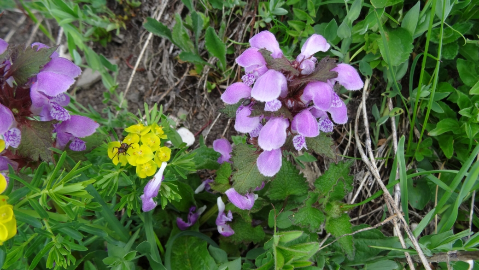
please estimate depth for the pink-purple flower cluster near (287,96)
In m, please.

Approximately 0.182 m.

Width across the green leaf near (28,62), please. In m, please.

Approximately 0.015 m.

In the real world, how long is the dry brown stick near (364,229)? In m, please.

Approximately 0.045 m.

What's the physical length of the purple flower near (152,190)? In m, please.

Approximately 0.025 m.

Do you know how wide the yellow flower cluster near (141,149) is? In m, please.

Approximately 0.029 m.

